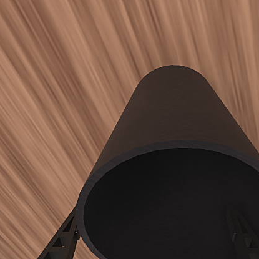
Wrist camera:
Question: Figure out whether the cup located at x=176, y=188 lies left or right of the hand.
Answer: right

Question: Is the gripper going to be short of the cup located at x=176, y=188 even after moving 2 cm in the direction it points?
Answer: yes

